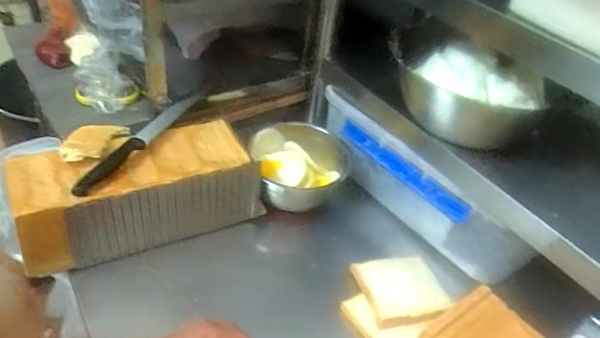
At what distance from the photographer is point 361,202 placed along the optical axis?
0.832 meters

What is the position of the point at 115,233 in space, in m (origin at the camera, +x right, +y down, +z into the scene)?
(-0.253, 0.089, 0.670)

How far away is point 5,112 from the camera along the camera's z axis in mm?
1349

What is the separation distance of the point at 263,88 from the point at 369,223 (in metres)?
0.314

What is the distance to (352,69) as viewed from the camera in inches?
34.60

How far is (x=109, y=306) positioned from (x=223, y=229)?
20.1 centimetres

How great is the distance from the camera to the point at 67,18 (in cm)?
96.1

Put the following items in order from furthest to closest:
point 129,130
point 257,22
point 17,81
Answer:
1. point 17,81
2. point 257,22
3. point 129,130

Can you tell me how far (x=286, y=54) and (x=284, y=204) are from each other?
0.384m

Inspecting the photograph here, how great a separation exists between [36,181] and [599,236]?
0.741 metres

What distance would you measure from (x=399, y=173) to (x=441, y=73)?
17.0 cm

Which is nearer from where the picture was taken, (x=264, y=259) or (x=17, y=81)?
(x=264, y=259)

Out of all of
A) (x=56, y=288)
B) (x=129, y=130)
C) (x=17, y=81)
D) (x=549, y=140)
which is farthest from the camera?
(x=56, y=288)

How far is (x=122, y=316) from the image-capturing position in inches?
28.26

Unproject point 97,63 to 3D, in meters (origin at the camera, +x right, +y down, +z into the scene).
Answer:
(-0.346, -0.181, 0.834)

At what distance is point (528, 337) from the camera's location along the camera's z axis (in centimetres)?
56.1

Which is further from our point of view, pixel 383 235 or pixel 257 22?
pixel 257 22

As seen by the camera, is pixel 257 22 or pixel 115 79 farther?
pixel 257 22

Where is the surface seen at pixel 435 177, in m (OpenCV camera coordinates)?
(0.197, 0.013, 0.711)

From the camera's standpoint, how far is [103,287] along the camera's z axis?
709 millimetres

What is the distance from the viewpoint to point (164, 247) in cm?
73.8

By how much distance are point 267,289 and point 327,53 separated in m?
0.422

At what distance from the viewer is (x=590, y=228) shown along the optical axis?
64.4cm
